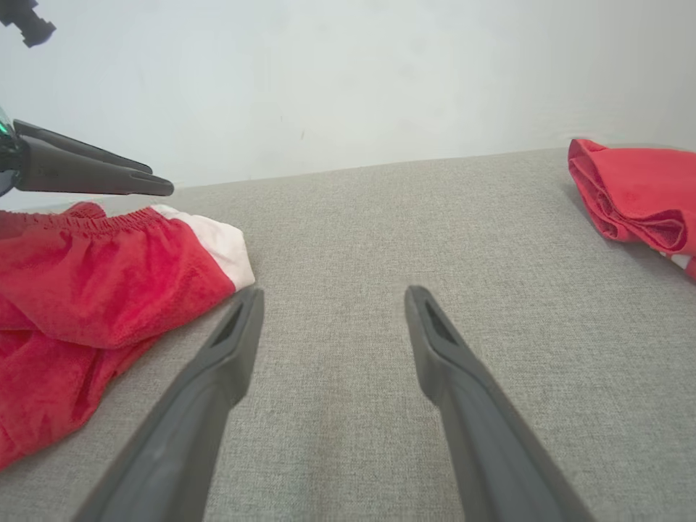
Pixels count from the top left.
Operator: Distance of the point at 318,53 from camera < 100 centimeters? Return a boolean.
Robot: true
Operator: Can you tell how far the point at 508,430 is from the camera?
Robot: 6.4 centimeters
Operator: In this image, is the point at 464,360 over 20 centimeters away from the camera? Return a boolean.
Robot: false
